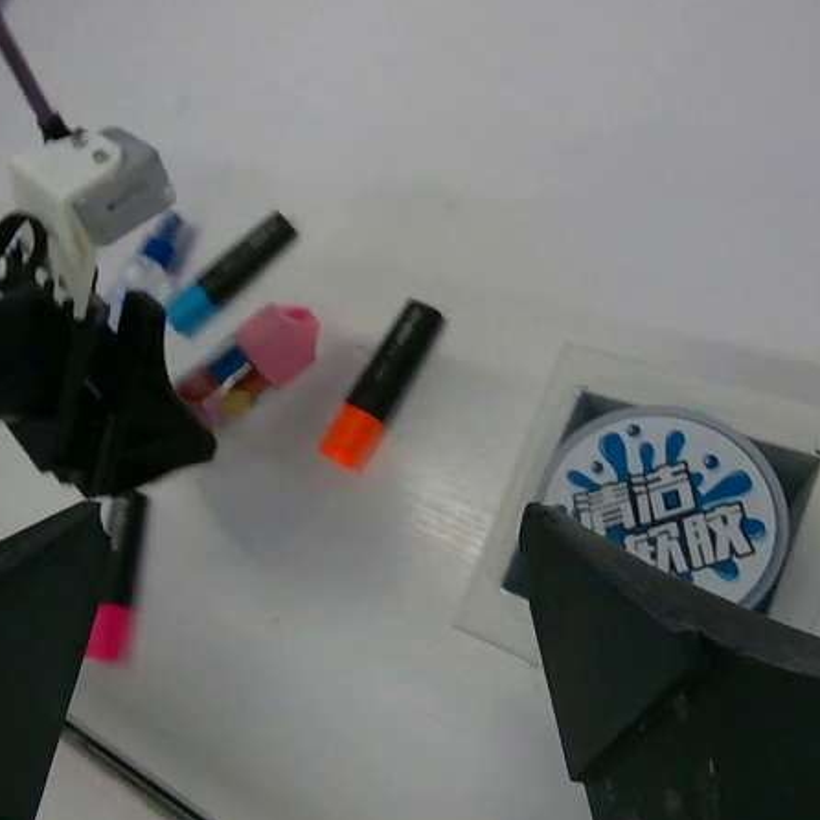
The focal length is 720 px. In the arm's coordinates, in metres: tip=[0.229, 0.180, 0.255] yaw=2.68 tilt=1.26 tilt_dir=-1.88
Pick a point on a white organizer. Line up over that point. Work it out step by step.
White organizer: pixel (488, 607)
Going straight down, the gripper lands at: (461, 589)
Offset right in the image: about 0.009 m
Offset up in the image: about -0.007 m
Image right, in the arm's axes = (cos(yaw), sin(yaw)) = (cos(2.68), sin(2.68)) = (-0.895, 0.445)
Image up, in the arm's axes = (-sin(yaw), cos(yaw)) = (-0.445, -0.895)
Move = offset right * image right + offset up * image up = 0.009 * (-0.895, 0.445) + (-0.007) * (-0.445, -0.895) = (-0.005, 0.010) m
Target = tip + move = (0.229, 0.180) + (-0.005, 0.010) = (0.224, 0.190) m
Length of the move = sqrt((-0.005)^2 + 0.010^2) = 0.011 m
Lined up to begin with (within 0.02 m)? 0.011 < 0.02, so yes
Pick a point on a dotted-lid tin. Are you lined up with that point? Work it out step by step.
Dotted-lid tin: pixel (664, 504)
Going straight down, the gripper lands at: (461, 589)
Offset right in the image: about 0.067 m
Offset up in the image: about 0.014 m
Image right, in the arm's axes = (cos(yaw), sin(yaw)) = (cos(2.68), sin(2.68)) = (-0.895, 0.445)
Image up, in the arm's axes = (-sin(yaw), cos(yaw)) = (-0.445, -0.895)
Move = offset right * image right + offset up * image up = 0.067 * (-0.895, 0.445) + 0.014 * (-0.445, -0.895) = (-0.066, 0.017) m
Target = tip + move = (0.229, 0.180) + (-0.066, 0.017) = (0.163, 0.197) m
Length of the move = sqrt((-0.066)^2 + 0.017^2) = 0.068 m
Lined up (within 0.02 m)? 0.068 >= 0.02, so no
